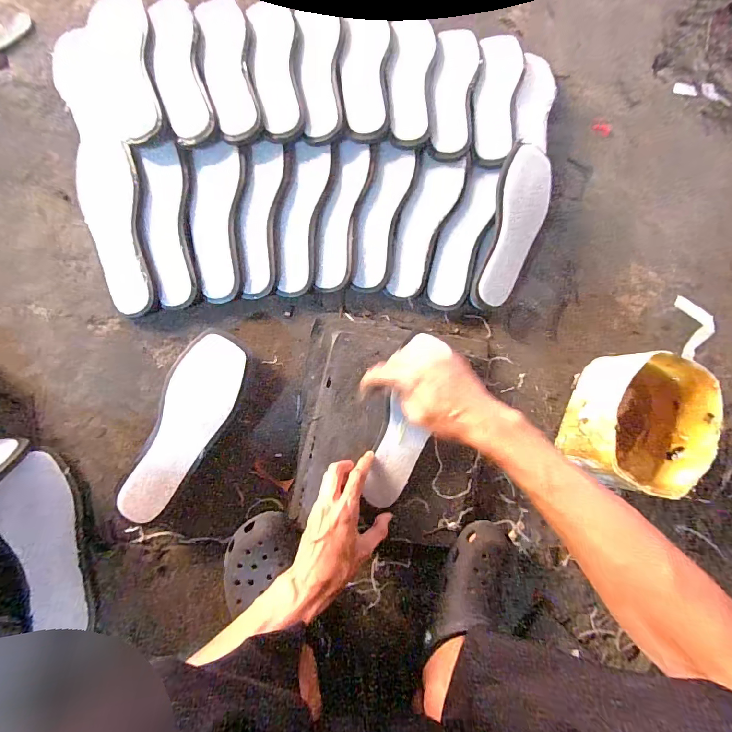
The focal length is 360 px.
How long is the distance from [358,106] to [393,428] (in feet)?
1.565

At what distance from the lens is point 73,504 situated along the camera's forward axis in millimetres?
474

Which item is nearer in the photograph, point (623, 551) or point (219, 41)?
point (623, 551)

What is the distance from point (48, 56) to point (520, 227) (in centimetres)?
77.9

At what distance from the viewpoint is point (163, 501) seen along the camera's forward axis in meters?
0.449

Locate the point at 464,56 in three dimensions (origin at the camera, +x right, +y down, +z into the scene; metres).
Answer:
(0.160, -0.502, 0.588)

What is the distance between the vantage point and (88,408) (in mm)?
510

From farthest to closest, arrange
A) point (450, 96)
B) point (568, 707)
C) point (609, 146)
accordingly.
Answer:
point (609, 146) > point (450, 96) > point (568, 707)

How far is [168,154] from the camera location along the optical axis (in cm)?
51.2

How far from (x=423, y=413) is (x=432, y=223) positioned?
0.319 m

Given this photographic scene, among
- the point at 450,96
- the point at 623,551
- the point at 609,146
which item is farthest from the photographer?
the point at 609,146

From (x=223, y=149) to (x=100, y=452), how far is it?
46.1 centimetres

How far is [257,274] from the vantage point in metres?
0.537

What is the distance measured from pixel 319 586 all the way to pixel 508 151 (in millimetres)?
647

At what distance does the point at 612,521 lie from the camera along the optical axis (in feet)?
1.019

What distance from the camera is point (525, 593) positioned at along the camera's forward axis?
531 mm

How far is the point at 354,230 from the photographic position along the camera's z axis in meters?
0.548

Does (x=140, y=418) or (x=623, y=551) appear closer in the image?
(x=623, y=551)

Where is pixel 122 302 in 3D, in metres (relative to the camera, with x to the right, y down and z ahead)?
(-0.350, -0.091, 0.521)

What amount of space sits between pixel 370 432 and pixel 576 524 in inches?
10.41

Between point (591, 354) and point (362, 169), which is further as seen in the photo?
point (591, 354)

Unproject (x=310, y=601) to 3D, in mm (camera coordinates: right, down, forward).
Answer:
(-59, 250, 383)

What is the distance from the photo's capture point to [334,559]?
403mm
